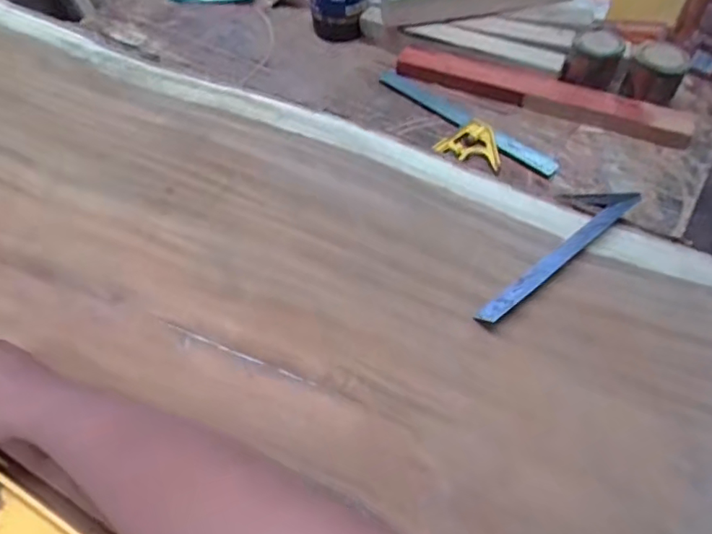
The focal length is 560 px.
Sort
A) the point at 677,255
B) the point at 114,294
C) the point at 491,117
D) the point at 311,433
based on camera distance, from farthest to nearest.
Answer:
the point at 491,117, the point at 677,255, the point at 114,294, the point at 311,433

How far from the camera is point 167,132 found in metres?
0.669

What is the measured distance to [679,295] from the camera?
0.548 meters

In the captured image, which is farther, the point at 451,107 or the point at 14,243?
the point at 451,107

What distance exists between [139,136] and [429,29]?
473 mm

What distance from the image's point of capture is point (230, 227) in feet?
1.911

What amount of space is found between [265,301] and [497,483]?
0.836 ft

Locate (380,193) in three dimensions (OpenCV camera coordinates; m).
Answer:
(0.027, -0.080, 0.610)

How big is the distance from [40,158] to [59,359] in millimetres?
277

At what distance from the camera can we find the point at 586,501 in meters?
0.435

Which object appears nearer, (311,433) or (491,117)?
(311,433)

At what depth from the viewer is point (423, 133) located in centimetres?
79.7

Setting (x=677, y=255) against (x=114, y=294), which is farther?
(x=677, y=255)

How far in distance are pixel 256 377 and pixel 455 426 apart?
0.173 m

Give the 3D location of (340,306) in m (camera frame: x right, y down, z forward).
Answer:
(-0.015, 0.037, 0.528)

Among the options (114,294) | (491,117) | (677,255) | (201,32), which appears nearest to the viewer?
(114,294)

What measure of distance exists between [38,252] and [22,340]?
103 mm

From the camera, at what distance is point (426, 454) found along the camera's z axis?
45.3 centimetres

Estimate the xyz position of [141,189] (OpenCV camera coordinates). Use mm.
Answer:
(-235, -85, 616)

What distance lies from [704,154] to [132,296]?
0.773m

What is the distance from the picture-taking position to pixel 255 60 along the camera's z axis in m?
0.898

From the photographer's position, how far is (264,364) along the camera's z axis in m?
0.496

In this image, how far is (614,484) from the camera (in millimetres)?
445
